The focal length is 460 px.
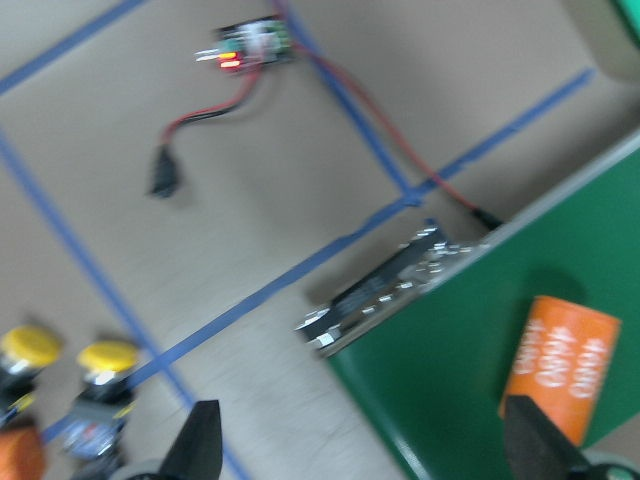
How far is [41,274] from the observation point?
0.352 metres

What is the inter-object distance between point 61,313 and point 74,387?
58 mm

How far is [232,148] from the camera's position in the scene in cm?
35.8

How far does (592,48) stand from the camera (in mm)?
377

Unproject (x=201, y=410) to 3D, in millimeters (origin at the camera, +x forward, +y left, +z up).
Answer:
(136, 36, -50)

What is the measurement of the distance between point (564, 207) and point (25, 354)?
0.380 metres

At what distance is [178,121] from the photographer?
355mm

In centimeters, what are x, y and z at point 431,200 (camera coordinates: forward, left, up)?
(37.0, -8.7, 3.3)

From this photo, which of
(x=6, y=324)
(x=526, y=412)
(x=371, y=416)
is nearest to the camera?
(x=526, y=412)

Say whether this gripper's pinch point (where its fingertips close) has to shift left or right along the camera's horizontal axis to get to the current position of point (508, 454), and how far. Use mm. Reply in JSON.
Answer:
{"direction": "right", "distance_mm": 44}

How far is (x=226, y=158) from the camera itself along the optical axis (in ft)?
1.176

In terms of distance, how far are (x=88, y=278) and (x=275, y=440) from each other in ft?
0.630

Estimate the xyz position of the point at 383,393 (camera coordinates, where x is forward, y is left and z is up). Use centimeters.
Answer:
(29.8, -3.9, -9.7)

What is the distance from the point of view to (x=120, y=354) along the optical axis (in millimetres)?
337

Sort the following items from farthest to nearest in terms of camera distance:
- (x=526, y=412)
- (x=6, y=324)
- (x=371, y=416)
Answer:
1. (x=6, y=324)
2. (x=371, y=416)
3. (x=526, y=412)

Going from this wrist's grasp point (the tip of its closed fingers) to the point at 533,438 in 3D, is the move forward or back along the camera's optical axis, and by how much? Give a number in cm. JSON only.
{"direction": "back", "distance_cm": 3.6}

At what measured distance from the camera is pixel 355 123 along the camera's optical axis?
36.5 centimetres

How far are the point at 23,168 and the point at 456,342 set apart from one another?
338 mm

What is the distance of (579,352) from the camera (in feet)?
0.944

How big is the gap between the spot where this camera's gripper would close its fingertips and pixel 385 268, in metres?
0.163

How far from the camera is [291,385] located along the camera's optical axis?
14.41 inches

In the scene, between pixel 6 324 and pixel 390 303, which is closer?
pixel 390 303

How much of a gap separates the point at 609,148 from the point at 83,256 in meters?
0.427

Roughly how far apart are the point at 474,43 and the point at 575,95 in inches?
3.68

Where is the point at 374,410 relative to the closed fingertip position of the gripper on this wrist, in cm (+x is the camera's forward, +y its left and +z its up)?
(13.9, -2.1, -5.1)

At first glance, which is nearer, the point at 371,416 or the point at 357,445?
the point at 371,416
